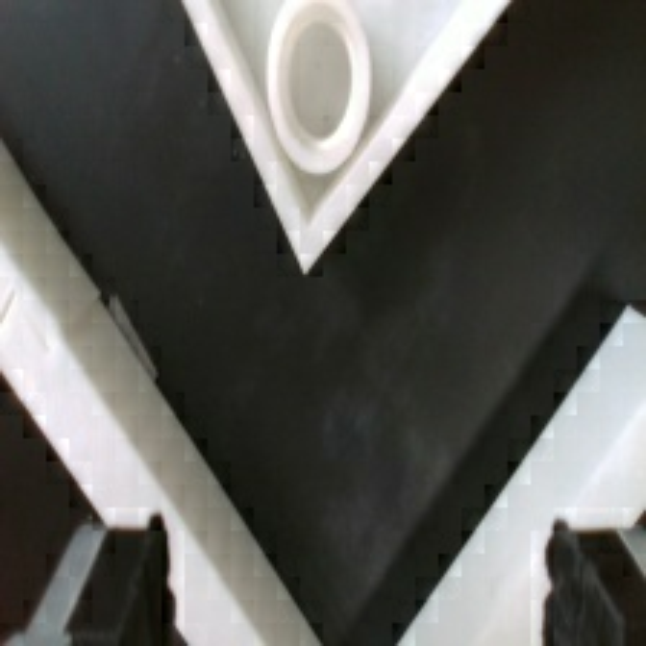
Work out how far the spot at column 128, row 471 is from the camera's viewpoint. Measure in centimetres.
about 16.1 centimetres
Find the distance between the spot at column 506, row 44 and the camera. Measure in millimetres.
about 170 millimetres
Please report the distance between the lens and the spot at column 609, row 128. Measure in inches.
about 6.9 inches
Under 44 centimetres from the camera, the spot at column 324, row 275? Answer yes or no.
yes
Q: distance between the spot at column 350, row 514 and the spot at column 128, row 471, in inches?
about 3.5 inches
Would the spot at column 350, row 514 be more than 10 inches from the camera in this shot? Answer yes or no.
no
